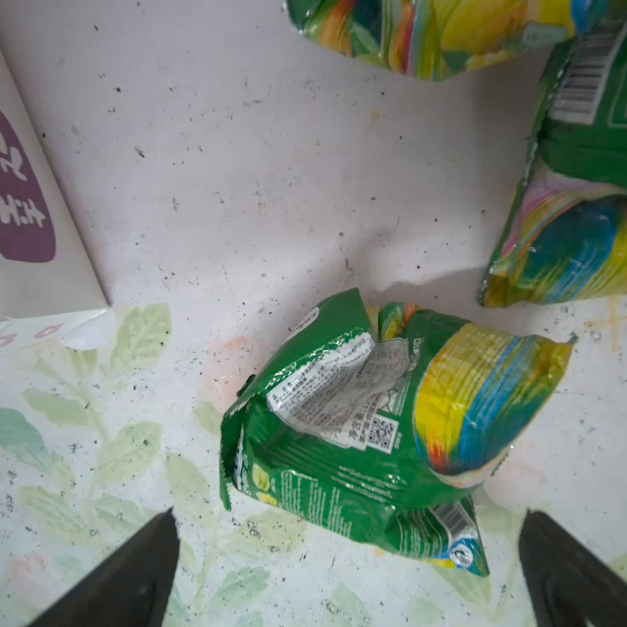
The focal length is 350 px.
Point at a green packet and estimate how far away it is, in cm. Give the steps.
Position in the image: (384, 410)
Edge pixels: (245, 385), (504, 454)
Size in pixels = sqrt((504 - 245)^2 + (454 - 385)^2) = 268 px
Physical size ≈ 11.5 cm
Depth = focal length * physical size / size in pixels = 350 * 11.5 / 268 = 15.0 cm
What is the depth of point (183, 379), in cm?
20.8
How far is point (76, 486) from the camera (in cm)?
23.2
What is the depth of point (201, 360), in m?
0.204
